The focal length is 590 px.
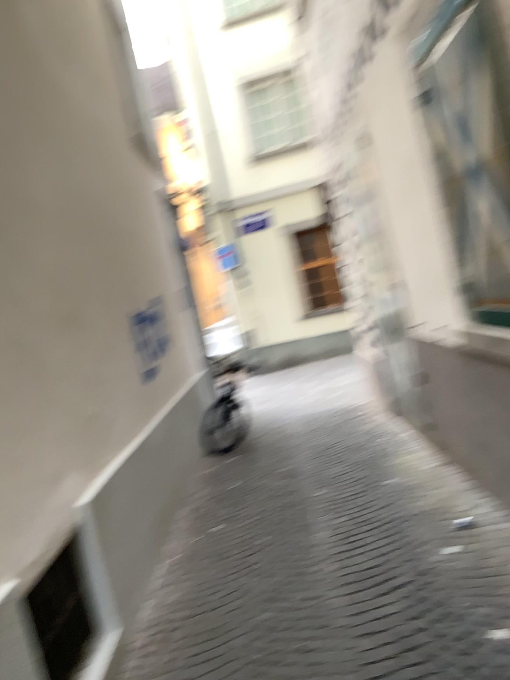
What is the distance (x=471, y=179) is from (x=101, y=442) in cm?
229

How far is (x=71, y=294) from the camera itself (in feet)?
10.4

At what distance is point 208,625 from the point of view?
111 inches

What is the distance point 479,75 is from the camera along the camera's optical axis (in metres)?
2.50

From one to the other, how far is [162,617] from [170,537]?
3.34 ft

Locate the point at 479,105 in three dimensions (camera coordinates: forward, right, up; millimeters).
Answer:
(2553, 976, 1020)

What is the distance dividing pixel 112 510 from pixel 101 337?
3.81 feet

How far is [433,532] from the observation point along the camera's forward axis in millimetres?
3290

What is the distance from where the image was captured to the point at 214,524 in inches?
162

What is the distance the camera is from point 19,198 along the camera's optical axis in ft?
9.01

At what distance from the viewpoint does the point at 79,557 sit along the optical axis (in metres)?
2.56

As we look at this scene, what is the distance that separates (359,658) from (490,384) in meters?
1.62

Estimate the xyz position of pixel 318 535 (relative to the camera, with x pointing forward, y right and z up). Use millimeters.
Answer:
(3649, 392, -1212)

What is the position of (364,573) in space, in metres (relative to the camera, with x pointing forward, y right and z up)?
(3.04, 0.57, -1.21)

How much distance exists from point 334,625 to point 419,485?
1.64 metres

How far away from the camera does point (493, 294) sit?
2872 mm

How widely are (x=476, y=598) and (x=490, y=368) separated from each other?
1229mm

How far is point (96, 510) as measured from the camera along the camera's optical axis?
2683 millimetres
